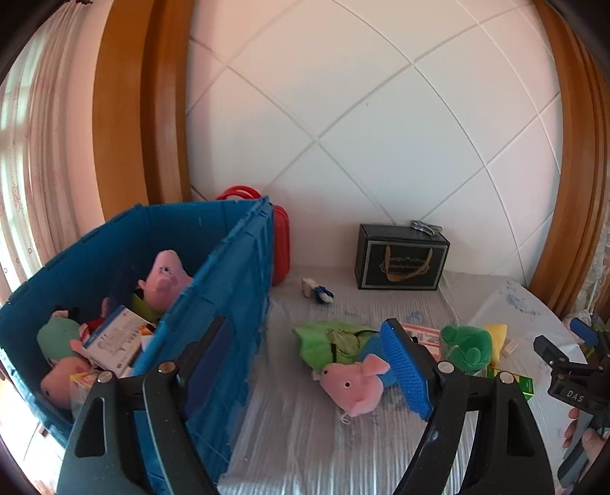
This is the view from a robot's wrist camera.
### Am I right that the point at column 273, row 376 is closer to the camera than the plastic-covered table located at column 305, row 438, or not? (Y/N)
N.

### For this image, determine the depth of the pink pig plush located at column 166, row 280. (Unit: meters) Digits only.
0.380

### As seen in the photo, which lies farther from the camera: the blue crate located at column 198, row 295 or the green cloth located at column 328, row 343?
green cloth

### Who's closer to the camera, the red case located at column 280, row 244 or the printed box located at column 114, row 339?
printed box

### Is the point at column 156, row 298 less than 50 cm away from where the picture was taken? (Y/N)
Y.

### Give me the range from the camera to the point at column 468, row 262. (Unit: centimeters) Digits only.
75.0

